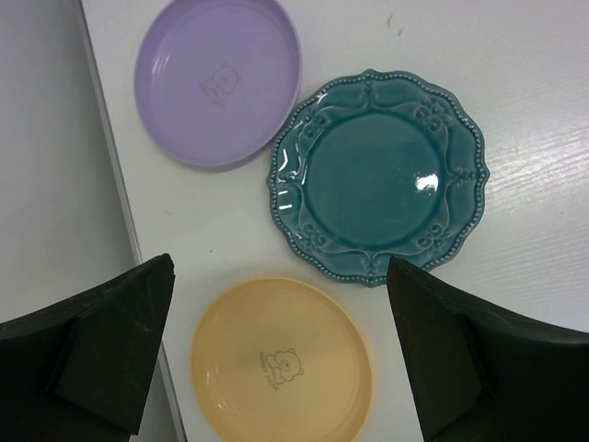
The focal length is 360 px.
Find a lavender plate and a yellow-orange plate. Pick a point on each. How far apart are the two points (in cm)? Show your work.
Lavender plate: at (218, 81), depth ≈ 40.3 cm
Yellow-orange plate: at (280, 359), depth ≈ 38.6 cm
Gap across the image ≈ 31.3 cm
Depth gap = 40.3 - 38.6 = 1.7 cm
Straight-line distance = √(gap across the image² + depth gap²) = √(31.3² + 1.7²) = 31.3 cm
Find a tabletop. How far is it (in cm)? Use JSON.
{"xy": [515, 56], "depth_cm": 32.9}
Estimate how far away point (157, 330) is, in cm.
13.0
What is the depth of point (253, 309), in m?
0.392
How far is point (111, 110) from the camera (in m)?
0.448
